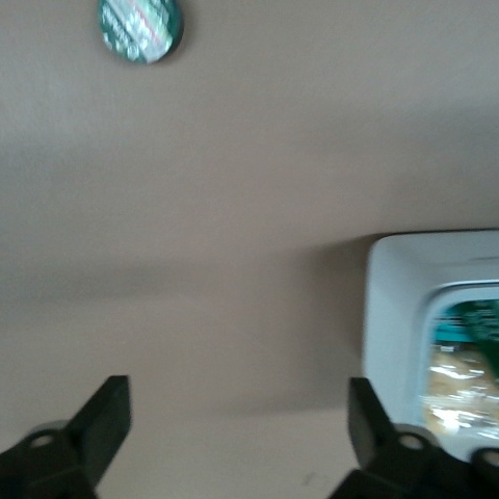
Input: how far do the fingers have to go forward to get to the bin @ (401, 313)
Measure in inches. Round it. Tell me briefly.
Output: 4 inches ahead.
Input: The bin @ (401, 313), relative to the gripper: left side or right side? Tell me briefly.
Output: Pretty sure it's right.
